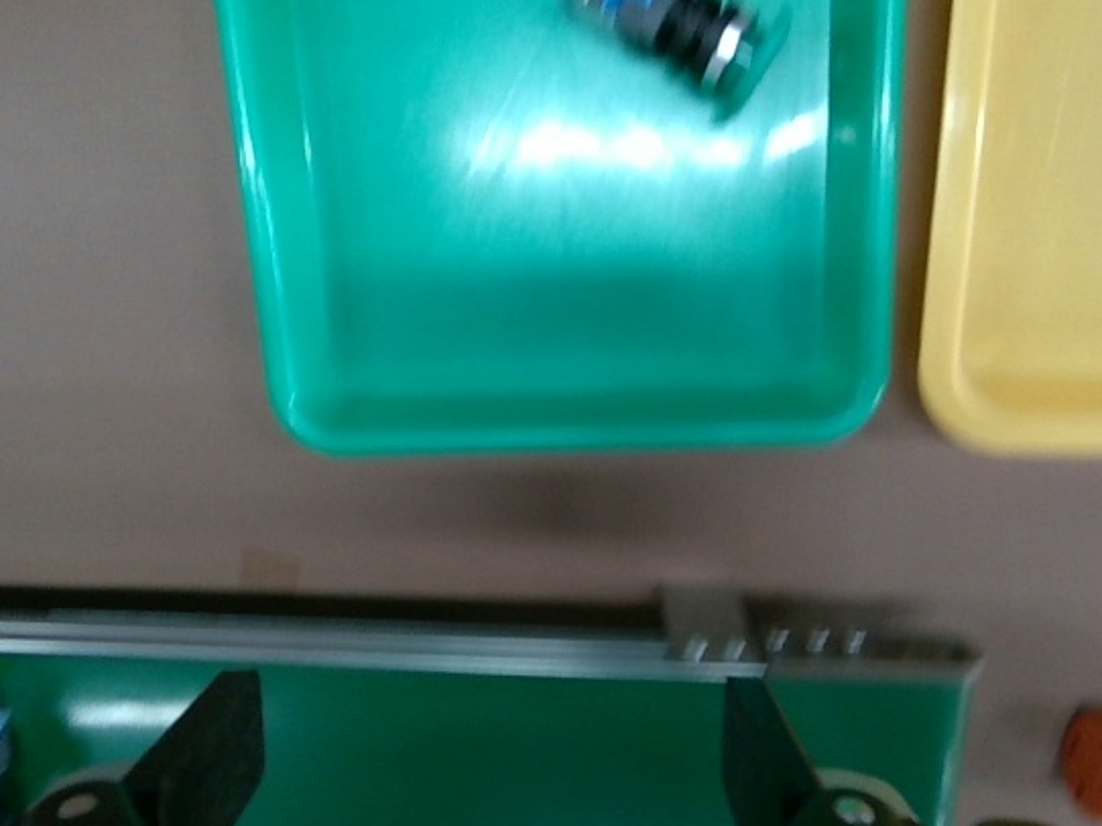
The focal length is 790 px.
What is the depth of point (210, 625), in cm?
33.3
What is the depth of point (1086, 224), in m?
0.305
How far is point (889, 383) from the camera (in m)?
0.328
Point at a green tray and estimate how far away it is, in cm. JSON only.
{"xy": [521, 249], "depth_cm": 32.9}
